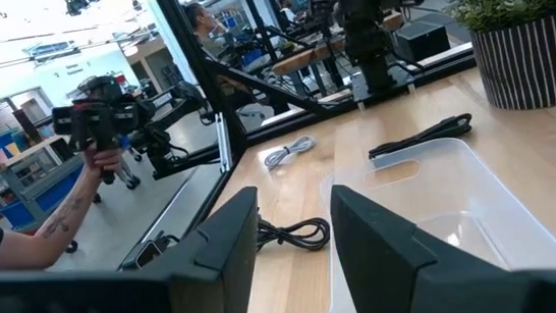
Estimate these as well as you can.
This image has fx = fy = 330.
closest to lens, the surface at (519, 21) or the surface at (232, 301) = surface at (232, 301)
Euclidean the surface at (235, 236)–the surface at (10, 84) (centimeters) = 530.6
sensor-to-surface at (396, 109) distance (centimeters) = 63.2
measured depth of the surface at (235, 236) (centimeters) = 7.0
deeper object, the surface at (462, 257) vs the surface at (47, 149) = surface at (47, 149)
the surface at (10, 84) camera depth (centimeters) = 403.1
